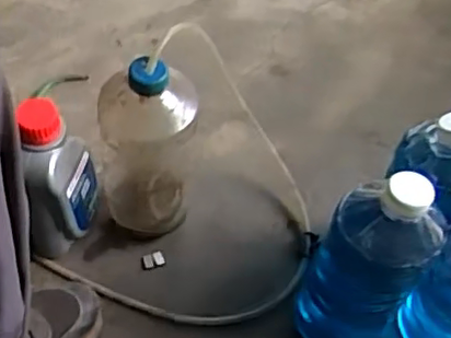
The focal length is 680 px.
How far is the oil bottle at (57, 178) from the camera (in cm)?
77.1
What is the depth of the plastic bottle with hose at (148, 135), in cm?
76.3
